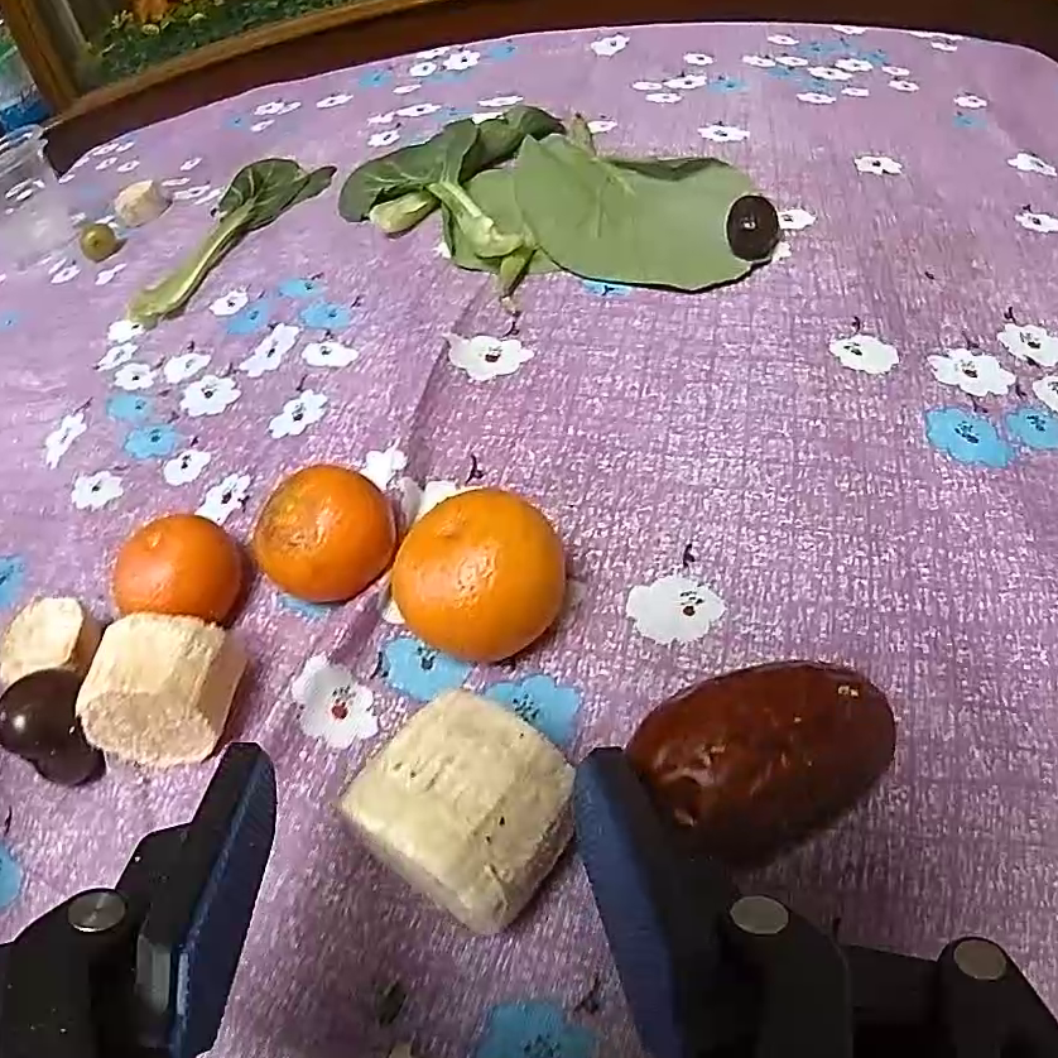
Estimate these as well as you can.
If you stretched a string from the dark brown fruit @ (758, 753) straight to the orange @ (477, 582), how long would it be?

Around 6.2 centimetres.

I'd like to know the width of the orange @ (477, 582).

Around 3.5 centimetres.

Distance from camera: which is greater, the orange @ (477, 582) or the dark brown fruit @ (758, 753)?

The orange.

